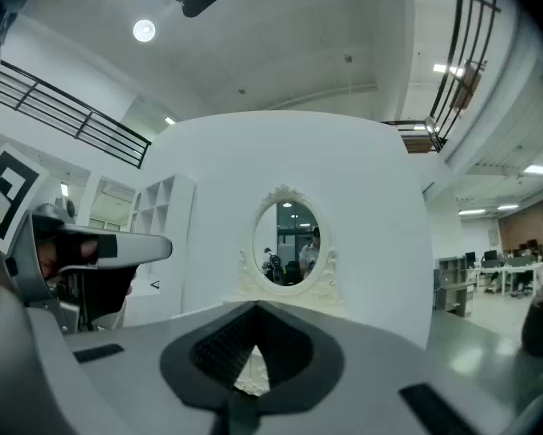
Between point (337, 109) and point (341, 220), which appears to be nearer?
point (341, 220)

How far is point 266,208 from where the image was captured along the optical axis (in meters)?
1.063

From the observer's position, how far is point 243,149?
4.394ft

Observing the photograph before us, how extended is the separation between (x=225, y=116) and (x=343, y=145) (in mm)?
1495

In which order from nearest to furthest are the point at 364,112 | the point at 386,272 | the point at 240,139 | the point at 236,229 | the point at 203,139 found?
the point at 386,272 → the point at 236,229 → the point at 240,139 → the point at 203,139 → the point at 364,112

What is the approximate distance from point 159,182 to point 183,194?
0.392 metres

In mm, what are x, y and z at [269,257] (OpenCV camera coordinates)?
(-11, 267, 985)

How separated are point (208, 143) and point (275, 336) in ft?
6.437

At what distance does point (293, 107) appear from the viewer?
4051 millimetres

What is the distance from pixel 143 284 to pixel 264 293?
1.196 m

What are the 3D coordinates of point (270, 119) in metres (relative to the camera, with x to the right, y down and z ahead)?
(0.006, -0.951, 1.337)

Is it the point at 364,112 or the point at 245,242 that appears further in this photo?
the point at 364,112

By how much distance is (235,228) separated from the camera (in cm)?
112.6

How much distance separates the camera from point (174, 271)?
1160 mm

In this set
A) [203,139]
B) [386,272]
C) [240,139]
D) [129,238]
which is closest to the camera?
[129,238]

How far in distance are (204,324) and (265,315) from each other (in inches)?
1.63

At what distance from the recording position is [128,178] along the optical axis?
225.1cm

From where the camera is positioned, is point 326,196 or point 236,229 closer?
point 326,196

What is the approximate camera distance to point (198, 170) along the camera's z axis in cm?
153.3

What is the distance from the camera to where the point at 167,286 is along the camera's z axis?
1.059m

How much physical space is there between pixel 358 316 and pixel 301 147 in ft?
3.845

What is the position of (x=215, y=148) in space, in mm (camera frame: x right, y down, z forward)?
(-603, -771, 1524)

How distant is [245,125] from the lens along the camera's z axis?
1450 millimetres
